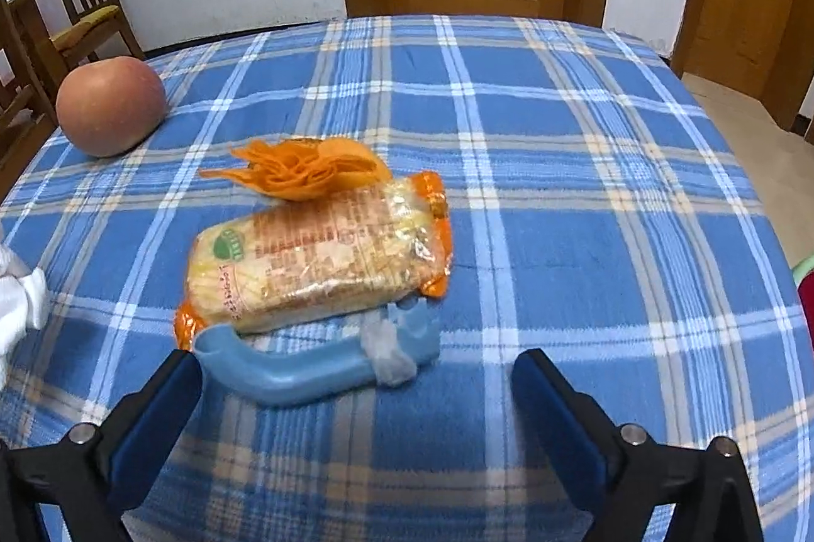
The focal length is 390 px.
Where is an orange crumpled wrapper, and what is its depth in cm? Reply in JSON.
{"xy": [302, 168], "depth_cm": 11.9}
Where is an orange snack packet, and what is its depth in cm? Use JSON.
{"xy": [315, 259], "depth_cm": 12.5}
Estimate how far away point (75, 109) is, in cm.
18.4
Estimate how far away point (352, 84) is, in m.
0.222
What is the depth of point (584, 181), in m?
0.155
